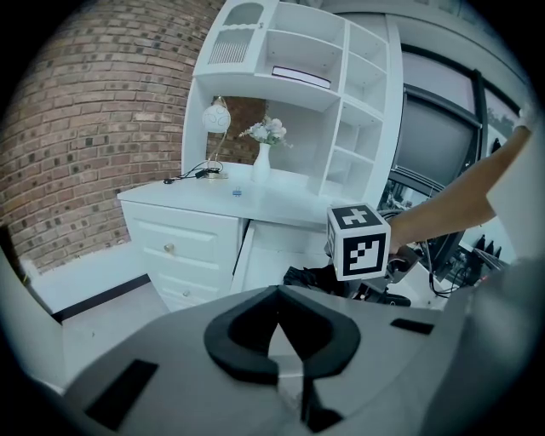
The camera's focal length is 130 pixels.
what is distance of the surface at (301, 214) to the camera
The surface at (301, 214) sits 12.8 in from the camera.
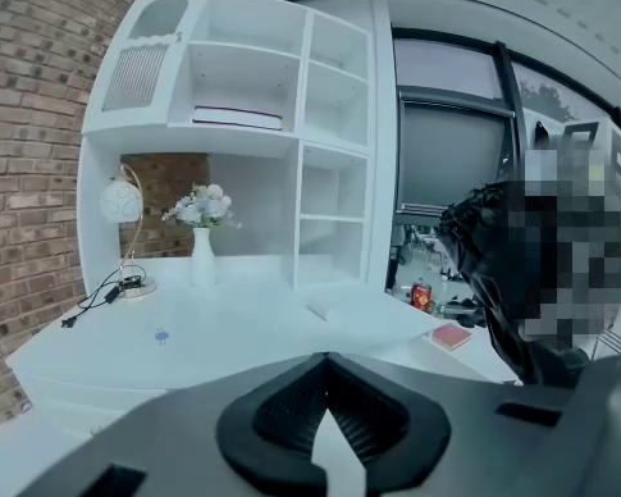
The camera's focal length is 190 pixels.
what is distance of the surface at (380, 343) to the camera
The surface at (380, 343) sits 14.1 in from the camera.
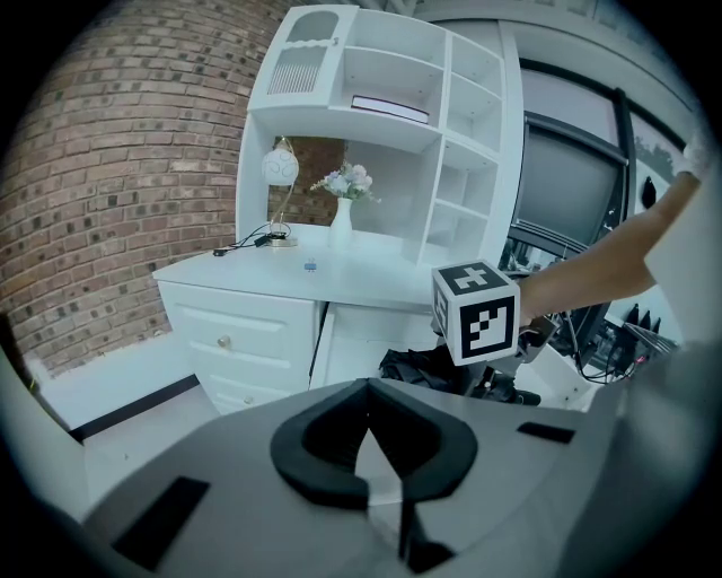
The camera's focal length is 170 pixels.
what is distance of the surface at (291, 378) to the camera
The surface at (291, 378) sits 13.8 in from the camera.
